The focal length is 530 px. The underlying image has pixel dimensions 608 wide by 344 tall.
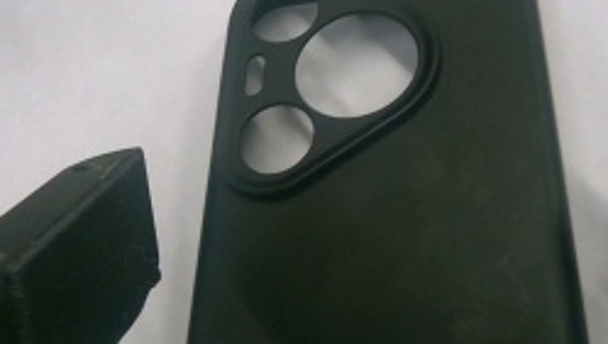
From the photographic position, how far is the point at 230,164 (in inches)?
4.80

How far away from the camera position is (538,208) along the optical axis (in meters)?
0.10

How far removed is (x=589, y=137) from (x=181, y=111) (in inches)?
4.01

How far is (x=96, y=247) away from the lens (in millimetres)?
76

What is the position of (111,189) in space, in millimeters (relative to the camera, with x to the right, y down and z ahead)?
(-28, 3, 80)

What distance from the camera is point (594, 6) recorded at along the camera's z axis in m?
0.12

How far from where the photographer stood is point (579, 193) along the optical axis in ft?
0.35

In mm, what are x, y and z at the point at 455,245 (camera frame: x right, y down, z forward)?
(29, 14, 99)

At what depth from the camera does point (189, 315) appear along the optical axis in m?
0.12

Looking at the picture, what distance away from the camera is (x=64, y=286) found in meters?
0.07

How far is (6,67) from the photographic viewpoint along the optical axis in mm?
177

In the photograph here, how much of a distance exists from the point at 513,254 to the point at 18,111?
0.481ft

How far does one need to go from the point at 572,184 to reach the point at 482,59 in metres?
0.03

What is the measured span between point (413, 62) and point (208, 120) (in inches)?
2.18

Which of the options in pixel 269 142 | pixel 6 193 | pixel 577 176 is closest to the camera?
pixel 577 176

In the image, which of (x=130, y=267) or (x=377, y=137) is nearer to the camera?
(x=130, y=267)

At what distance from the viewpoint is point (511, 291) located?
0.09m

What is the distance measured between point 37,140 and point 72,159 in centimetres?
1.5

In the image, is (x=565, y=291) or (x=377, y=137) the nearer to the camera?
(x=565, y=291)

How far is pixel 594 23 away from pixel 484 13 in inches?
1.09

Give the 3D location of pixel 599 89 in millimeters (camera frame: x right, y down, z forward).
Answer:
(66, -19, 114)

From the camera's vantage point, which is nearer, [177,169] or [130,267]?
[130,267]

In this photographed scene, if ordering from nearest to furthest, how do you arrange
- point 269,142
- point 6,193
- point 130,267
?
1. point 130,267
2. point 269,142
3. point 6,193
